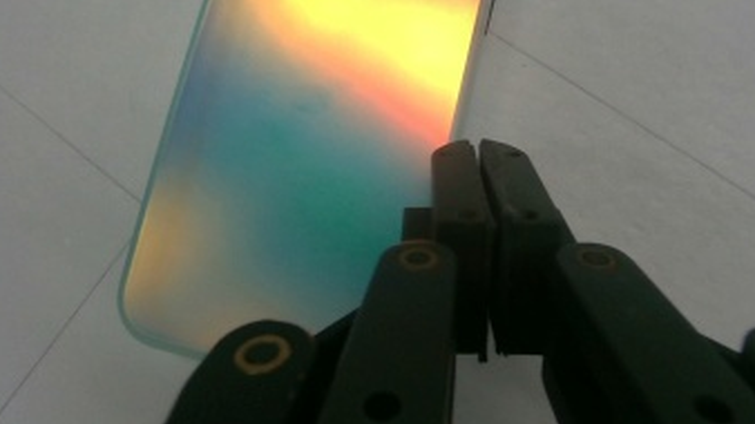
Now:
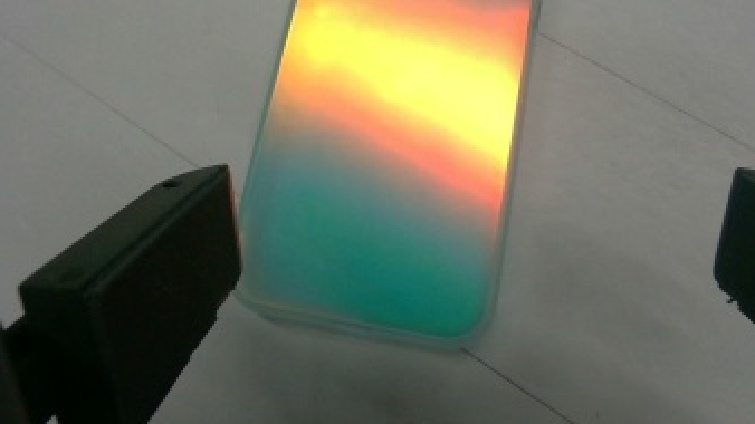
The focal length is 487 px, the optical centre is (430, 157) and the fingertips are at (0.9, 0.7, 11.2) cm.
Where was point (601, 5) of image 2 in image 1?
[570, 2]
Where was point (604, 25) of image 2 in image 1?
[571, 26]
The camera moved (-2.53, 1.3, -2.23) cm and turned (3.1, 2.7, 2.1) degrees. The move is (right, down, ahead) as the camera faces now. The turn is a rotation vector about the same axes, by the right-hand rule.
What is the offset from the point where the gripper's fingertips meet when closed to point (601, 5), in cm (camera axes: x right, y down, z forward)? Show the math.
In image 1: (570, 2)
Lens distortion: small
With the camera's turn undone = (570, 2) rotated by (-3.1, -2.7, -2.1) degrees = (538, 28)
Shift in x = 538 − 601 = -63 px
Pixels from centre = 538 − 430 = 108 px
Depth = (focal length × move right − pixels from centre × move ahead) ÷ shift = (487 × (-2.53) − 108 × (-2.23)) ÷ (-63) = (-1232.11 − (-240.84)) ÷ (-63) = -991.27 ÷ (-63) = 15.7 cm
Right of the camera = (x − centre x) × depth ÷ focal length = (601 − 430) × 15.7 ÷ 487 = 5.5 cm
Down from the camera = (y − centre y) × depth ÷ focal length = (5 − 157) × 15.7 ÷ 487 = -4.9 cm
From the fingertips = (right, down, depth) − fingertips = (5.5, -4.9, 15.7) − (0.9, 0.7, 11.2) = (4.6, -5.6, 4.5) cm
If I closed now, would that point be between the fingertips? no
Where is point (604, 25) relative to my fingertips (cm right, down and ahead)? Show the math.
In image 1: (571, 26)
Lens distortion: small
With the camera's turn undone = (571, 26) rotated by (-3.1, -2.7, -2.1) degrees = (541, 51)
Shift in x = 541 − 604 = -63 px
Pixels from centre = 541 − 430 = 111 px
Depth = (focal length × move right − pixels from centre × move ahead) ÷ shift = (487 × (-2.53) − 111 × (-2.23)) ÷ (-63) = (-1232.11 − (-247.53)) ÷ (-63) = -984.58 ÷ (-63) = 15.6 cm
Right of the camera = (x − centre x) × depth ÷ focal length = (604 − 430) × 15.6 ÷ 487 = 5.6 cm
Down from the camera = (y − centre y) × depth ÷ focal length = (25 − 157) × 15.6 ÷ 487 = -4.2 cm
From the fingertips = (right, down, depth) − fingertips = (5.6, -4.2, 15.6) − (0.9, 0.7, 11.2) = (4.7, -4.9, 4.4) cm
If I closed now, would that point be between the fingertips? no
